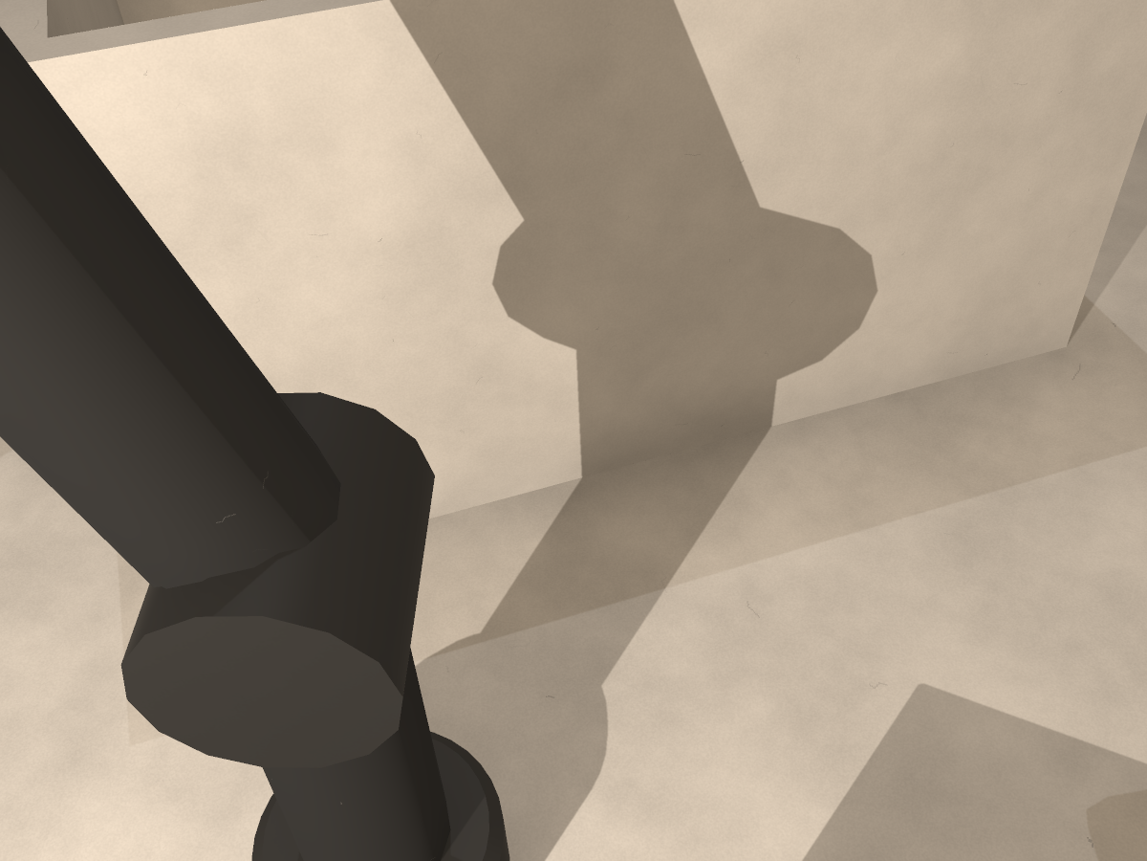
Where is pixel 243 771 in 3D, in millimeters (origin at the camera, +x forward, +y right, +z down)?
(404, -115, 119)

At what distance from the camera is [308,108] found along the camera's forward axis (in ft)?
1.138

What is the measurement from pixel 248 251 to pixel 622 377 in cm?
15.9

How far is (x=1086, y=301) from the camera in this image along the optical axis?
56.9cm

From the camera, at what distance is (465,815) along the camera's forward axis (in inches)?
13.84

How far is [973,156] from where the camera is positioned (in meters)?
0.446

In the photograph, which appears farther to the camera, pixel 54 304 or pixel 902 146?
pixel 902 146

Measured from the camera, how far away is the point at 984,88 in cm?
42.5

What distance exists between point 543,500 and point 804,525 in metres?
0.108

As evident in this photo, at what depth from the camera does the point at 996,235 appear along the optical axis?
480mm

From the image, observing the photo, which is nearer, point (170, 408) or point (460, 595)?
point (170, 408)

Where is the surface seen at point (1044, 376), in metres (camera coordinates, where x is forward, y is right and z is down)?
(0.532, 0.216, -0.025)

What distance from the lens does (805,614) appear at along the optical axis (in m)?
0.442

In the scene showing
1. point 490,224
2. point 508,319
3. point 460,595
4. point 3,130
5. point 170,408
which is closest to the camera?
point 3,130

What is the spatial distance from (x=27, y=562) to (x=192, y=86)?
0.239m

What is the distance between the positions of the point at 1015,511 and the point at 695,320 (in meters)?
0.155

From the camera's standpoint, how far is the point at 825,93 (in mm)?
404

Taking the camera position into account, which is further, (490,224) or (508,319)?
(508,319)

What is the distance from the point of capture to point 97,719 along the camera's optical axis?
0.420 m

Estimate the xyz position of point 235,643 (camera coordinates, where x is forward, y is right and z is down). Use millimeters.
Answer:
(227, -66, 42)

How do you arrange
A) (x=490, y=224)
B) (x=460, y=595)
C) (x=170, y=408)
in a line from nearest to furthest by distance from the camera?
(x=170, y=408) → (x=490, y=224) → (x=460, y=595)

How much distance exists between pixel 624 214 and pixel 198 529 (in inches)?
9.10

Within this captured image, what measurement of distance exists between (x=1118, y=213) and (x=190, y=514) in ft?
1.833
